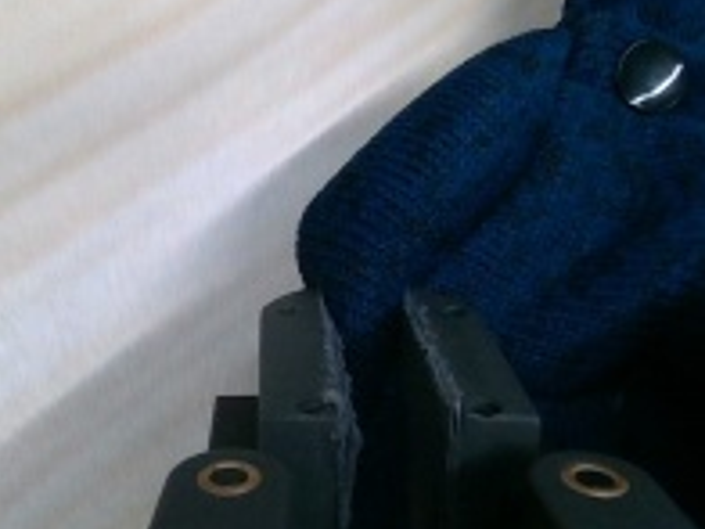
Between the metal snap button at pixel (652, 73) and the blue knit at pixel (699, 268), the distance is 0.036 m.
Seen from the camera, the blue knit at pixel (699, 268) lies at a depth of 0.116 m.
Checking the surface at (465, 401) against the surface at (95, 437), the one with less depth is the surface at (465, 401).
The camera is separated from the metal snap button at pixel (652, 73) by 0.133 m.
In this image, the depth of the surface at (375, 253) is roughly 0.098 m.
